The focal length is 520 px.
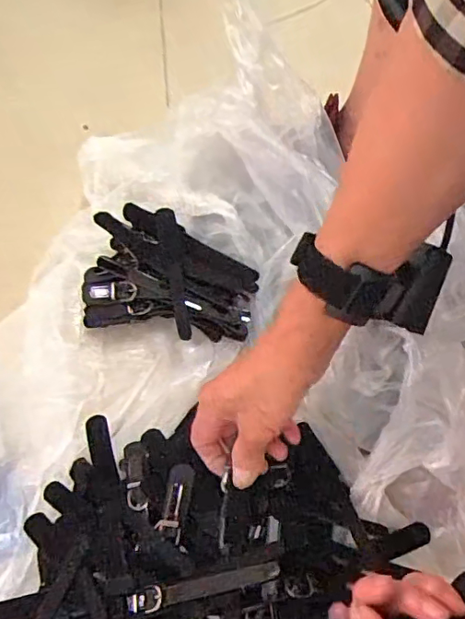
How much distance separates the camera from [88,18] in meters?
0.68

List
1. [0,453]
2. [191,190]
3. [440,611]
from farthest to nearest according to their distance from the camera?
[191,190] → [0,453] → [440,611]

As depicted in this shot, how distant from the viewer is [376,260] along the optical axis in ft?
0.94

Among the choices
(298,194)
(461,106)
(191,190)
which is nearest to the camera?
(461,106)

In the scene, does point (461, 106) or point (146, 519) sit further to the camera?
point (146, 519)

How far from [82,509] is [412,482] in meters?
0.24

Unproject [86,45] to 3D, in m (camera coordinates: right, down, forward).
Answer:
(-0.179, -0.324, 0.685)

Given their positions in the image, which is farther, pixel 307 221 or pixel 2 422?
pixel 2 422

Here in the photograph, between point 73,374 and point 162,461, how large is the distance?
0.414 ft

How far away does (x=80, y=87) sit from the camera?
690 mm

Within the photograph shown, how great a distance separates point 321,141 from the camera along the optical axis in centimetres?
39.9

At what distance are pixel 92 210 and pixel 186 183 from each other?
0.315 feet

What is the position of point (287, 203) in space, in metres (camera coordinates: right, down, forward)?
(0.042, -0.079, 0.396)

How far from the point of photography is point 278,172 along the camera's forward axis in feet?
1.27

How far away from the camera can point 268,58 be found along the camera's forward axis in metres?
0.40

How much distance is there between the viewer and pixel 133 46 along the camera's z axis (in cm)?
68.7

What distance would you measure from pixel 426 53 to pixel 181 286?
0.891 ft

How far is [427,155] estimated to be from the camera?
0.836 feet

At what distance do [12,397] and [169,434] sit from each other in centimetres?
14.2

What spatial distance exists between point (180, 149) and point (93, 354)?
0.633 feet

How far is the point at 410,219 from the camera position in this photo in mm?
274

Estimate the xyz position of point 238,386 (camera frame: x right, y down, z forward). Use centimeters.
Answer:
(0.4, 5.0, 33.6)

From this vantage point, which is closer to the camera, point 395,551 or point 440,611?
point 440,611
